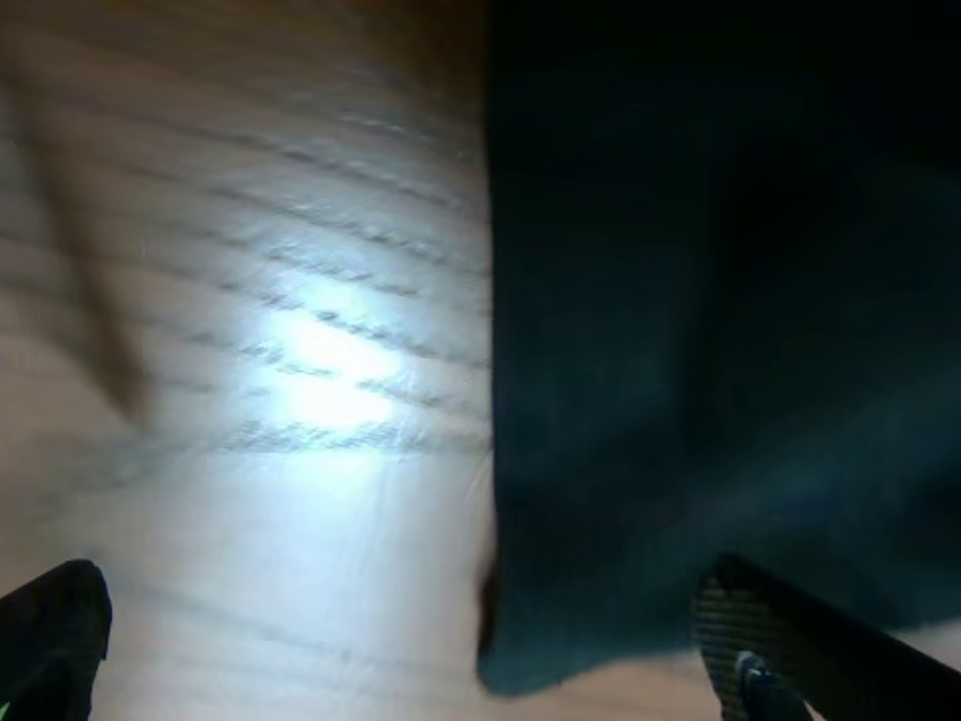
Q1. Check: the black fabric seen at (x=761, y=153) lies to the left of the end effector? Answer yes or no.
A1. no

Q2. What's the remaining forward stroke to the black fabric seen at (x=761, y=153)? Use centimeters. Tell me briefly.
A2. Around 2.2 cm forward.

Q3. How big a vertical shift, in the gripper's own frame, aims the gripper at the black fabric seen at (x=761, y=153)? Use centimeters. Answer in a sentence.
A3. I'd say 5.9 cm up.

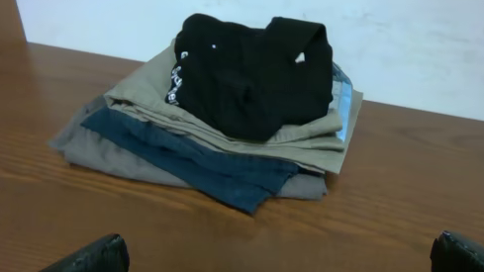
Q4. Check: the black fabric seen at (x=251, y=91) lies to the left of the end effector? Answer yes or no.
A4. yes

Q5. What's the remaining forward stroke to the black fabric seen at (x=251, y=91)? Use centimeters. Tell me briefly.
A5. Around 25.8 cm forward.

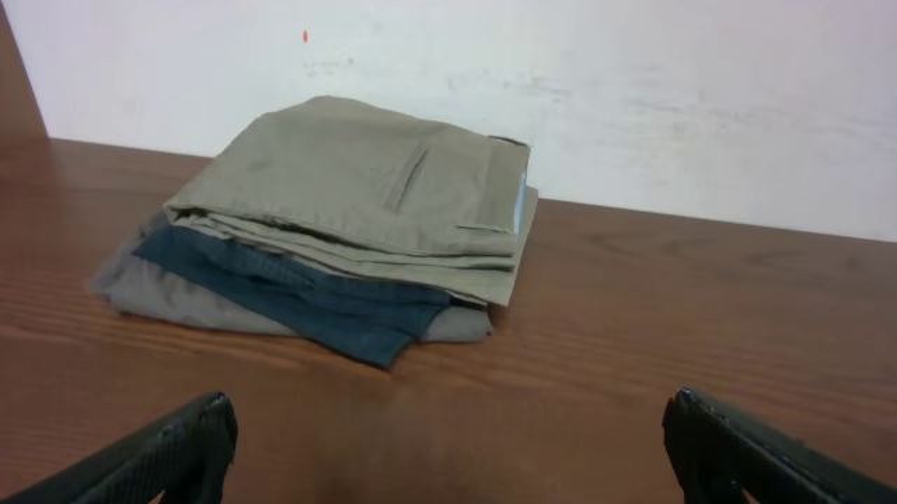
Q6. Check: the fabric seen at (x=362, y=317) lies to the left of the end effector? Answer yes or no.
A6. yes

Q7. What's the remaining forward stroke to the fabric seen at (x=362, y=317)? Use centimeters. Tell me briefly.
A7. Around 20.9 cm forward.

